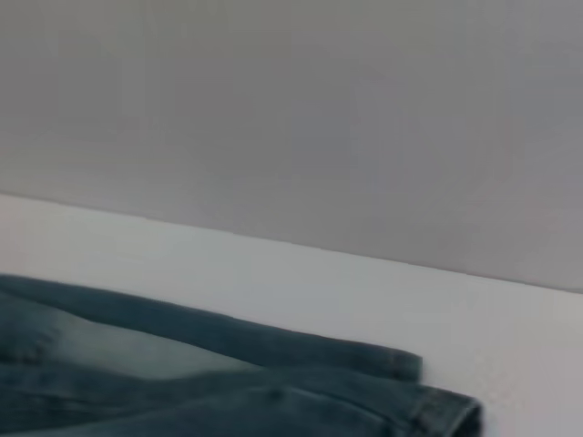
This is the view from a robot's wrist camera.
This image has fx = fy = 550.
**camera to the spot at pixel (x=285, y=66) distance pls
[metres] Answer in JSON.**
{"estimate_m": 0.32}

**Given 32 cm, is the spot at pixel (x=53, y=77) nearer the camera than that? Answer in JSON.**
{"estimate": false}

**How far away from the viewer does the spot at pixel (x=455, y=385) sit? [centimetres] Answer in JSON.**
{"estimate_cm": 29}

